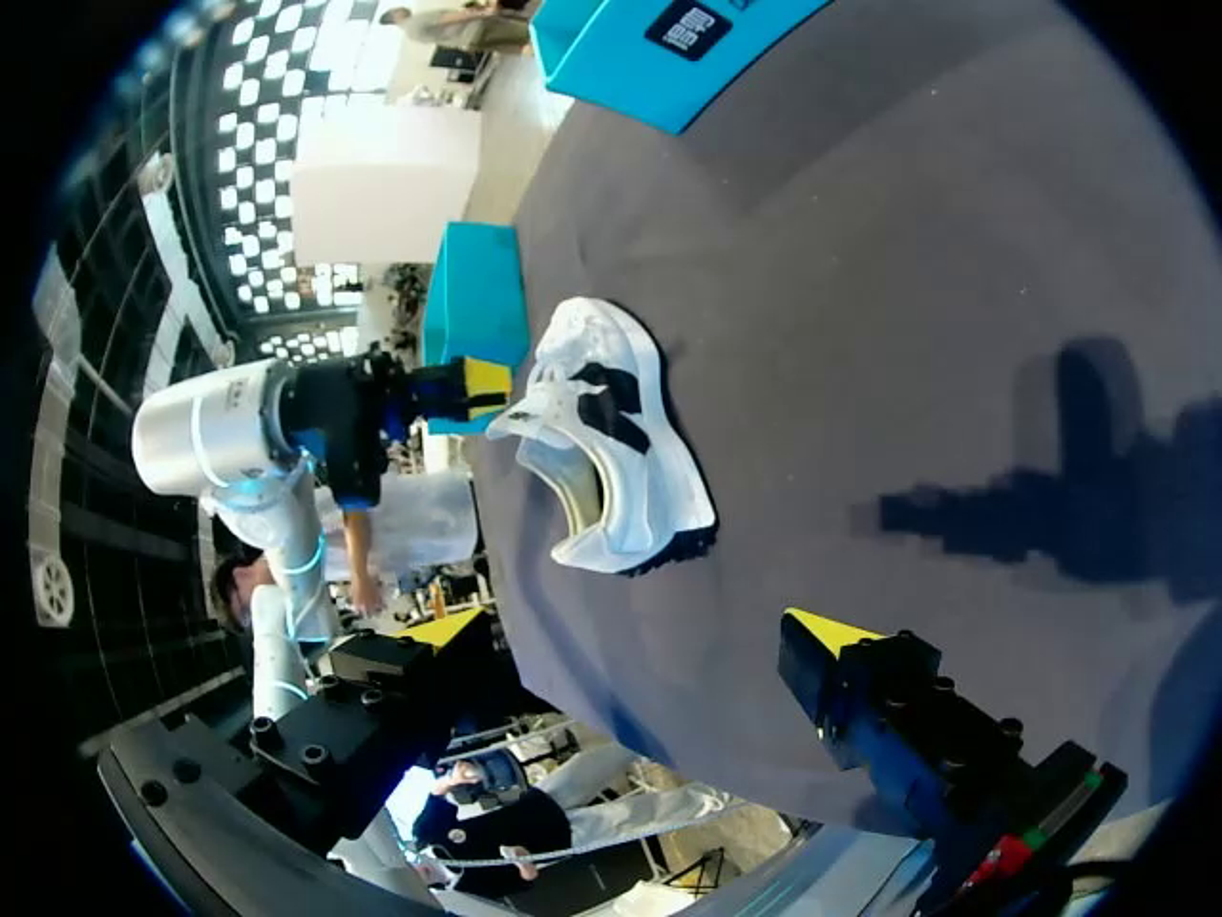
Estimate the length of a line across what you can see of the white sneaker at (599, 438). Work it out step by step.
Real size ≈ 13.2 cm
Opposite edges: (523, 466), (667, 415)
Size in the image = √((667 − 523)² + (466 − 415)²) = 153 px
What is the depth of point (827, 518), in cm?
23.7
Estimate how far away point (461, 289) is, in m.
0.571
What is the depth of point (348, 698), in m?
0.058
